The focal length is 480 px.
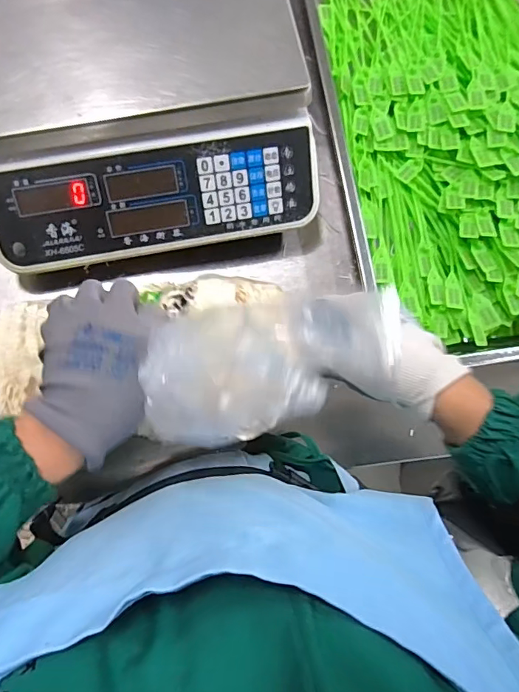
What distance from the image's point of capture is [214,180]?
19.31 inches

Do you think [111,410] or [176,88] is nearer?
[111,410]

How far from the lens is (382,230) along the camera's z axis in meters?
0.568

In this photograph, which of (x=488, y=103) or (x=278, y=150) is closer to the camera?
(x=278, y=150)

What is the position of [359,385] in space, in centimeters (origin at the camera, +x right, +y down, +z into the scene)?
(7.1, 3.0, 35.6)

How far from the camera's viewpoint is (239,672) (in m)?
0.160

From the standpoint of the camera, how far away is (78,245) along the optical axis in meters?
0.490

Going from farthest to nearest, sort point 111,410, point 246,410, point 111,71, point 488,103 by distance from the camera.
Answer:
point 488,103, point 111,71, point 246,410, point 111,410

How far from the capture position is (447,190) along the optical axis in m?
0.571

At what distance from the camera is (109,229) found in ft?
1.604

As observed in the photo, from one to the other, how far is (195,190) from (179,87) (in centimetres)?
9.4

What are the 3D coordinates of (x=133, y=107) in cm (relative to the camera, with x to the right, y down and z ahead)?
(-12.2, -22.4, 44.9)

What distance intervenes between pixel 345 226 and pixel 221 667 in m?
0.498

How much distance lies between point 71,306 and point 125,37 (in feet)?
0.980

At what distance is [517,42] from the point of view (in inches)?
24.39

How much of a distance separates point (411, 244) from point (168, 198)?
0.926 feet

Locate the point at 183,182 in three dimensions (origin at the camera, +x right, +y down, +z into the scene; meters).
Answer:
(-0.080, -0.166, 0.485)

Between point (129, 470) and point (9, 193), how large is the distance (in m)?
0.306

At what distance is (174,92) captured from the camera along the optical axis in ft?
1.497

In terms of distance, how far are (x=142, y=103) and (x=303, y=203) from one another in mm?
187

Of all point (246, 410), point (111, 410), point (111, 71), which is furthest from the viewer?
point (111, 71)

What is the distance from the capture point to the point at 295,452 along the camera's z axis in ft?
1.487

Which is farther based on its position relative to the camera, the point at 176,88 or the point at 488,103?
the point at 488,103
